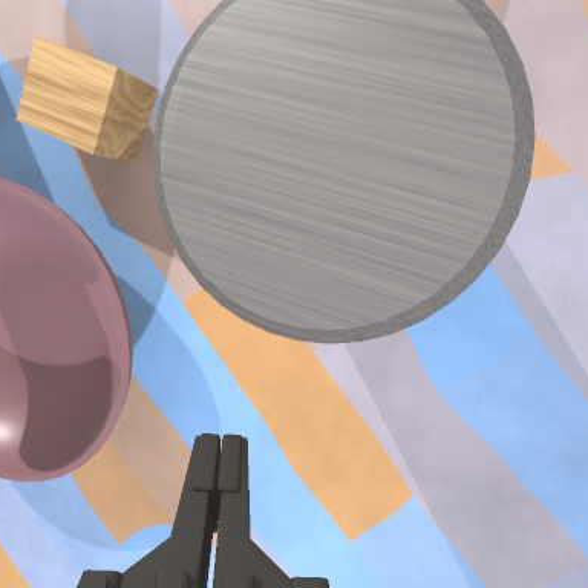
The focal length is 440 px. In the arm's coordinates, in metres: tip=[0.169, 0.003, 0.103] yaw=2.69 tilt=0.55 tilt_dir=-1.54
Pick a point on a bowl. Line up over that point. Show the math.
Bowl: at (3, 328)
Going straight down, the gripper lands at: (291, 360)
Error right in the image ≈ -0.165 m
Error up in the image ≈ -0.001 m
Image right, in the arm's axes = (cos(yaw), sin(yaw)) = (cos(2.69), sin(2.69)) = (-0.900, 0.436)
Image up, in the arm's axes = (-sin(yaw), cos(yaw)) = (-0.436, -0.900)
Move = error right × image right + error up × image up = -0.165 × (-0.900, 0.436) + (-0.001) × (-0.436, -0.900) = (0.149, -0.071) m
New position = tip + move = (0.169, 0.003) + (0.149, -0.071) = (0.318, -0.068) m
Length of the move = √(0.149² + (-0.071)²) = 0.165 m
Lined up before the move (within 0.02 m)? 0.165 ≥ 0.02, so no
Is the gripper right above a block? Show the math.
Block: at (84, 101)
Going straight down, the gripper lands at: (291, 360)
Error right in the image ≈ -0.083 m
Error up in the image ≈ 0.110 m
Image right, in the arm's axes = (cos(yaw), sin(yaw)) = (cos(2.69), sin(2.69)) = (-0.900, 0.436)
Image up, in the arm's axes = (-sin(yaw), cos(yaw)) = (-0.436, -0.900)
Move = error right × image right + error up × image up = -0.083 × (-0.900, 0.436) + 0.110 × (-0.436, -0.900) = (0.027, -0.135) m
New position = tip + move = (0.169, 0.003) + (0.027, -0.135) = (0.196, -0.132) m
Length of the move = √(0.027² + (-0.135)²) = 0.138 m
Lined up (within 0.02 m)? 0.138 ≥ 0.02, so no
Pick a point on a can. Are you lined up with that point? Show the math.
Can: at (343, 160)
Going straight down, the gripper lands at: (291, 360)
Error right in the image ≈ 0.032 m
Error up in the image ≈ 0.079 m
Image right, in the arm's axes = (cos(yaw), sin(yaw)) = (cos(2.69), sin(2.69)) = (-0.900, 0.436)
Image up, in the arm's axes = (-sin(yaw), cos(yaw)) = (-0.436, -0.900)
Move = error right × image right + error up × image up = 0.032 × (-0.900, 0.436) + 0.079 × (-0.436, -0.900) = (-0.063, -0.057) m
New position = tip + move = (0.169, 0.003) + (-0.063, -0.057) = (0.106, -0.054) m
Length of the move = √((-0.063)² + (-0.057)²) = 0.085 m
Lined up (within 0.02 m)? 0.085 ≥ 0.02, so no
